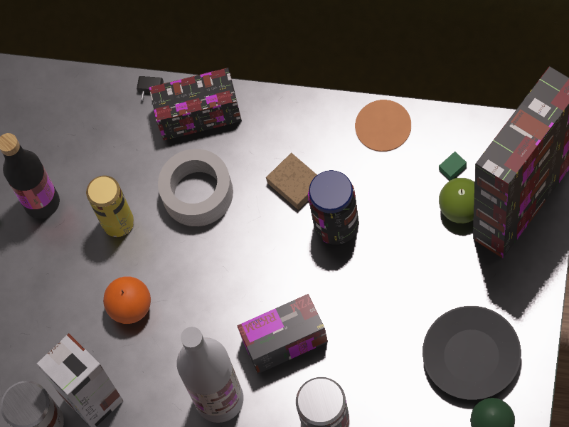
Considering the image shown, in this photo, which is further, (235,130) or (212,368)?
(235,130)

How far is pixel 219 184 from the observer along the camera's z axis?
2.685 meters

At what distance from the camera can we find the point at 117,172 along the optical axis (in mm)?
2763

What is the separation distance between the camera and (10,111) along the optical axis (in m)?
2.825

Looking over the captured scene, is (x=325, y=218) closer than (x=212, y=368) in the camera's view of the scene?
No

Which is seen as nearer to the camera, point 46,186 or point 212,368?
point 212,368

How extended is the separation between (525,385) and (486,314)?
0.124 m

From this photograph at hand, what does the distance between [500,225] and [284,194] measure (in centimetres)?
36.7

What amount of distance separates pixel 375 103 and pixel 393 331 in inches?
15.49

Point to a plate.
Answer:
[471,352]

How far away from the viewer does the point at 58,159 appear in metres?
2.782

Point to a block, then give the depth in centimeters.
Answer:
[452, 166], 269.4 centimeters

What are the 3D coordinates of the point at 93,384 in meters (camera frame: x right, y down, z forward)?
(-0.280, 0.251, 2.473)

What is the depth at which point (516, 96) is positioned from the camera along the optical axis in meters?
3.007

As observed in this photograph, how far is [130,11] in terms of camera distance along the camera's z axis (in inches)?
116.17

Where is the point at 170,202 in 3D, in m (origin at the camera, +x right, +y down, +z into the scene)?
(-0.181, -0.018, 2.681)

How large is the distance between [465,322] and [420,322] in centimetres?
7.0

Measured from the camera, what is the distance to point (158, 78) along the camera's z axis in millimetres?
2803

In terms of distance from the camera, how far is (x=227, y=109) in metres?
2.730
